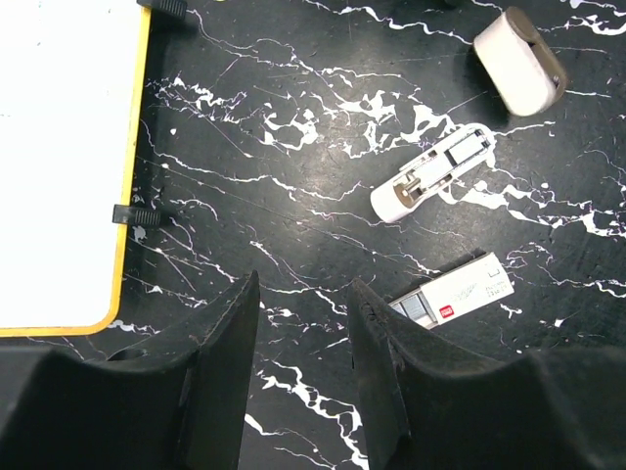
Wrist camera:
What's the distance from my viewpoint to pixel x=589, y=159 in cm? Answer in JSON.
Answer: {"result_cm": 26.1}
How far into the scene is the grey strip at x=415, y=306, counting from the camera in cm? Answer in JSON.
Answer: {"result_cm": 27.3}
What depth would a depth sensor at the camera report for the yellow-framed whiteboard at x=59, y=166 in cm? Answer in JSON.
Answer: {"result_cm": 24.7}
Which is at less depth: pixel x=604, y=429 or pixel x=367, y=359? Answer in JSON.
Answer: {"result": "pixel x=604, y=429"}
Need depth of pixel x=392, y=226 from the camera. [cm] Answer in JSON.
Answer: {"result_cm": 27.9}
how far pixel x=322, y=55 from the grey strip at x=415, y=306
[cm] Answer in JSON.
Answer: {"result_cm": 19.2}
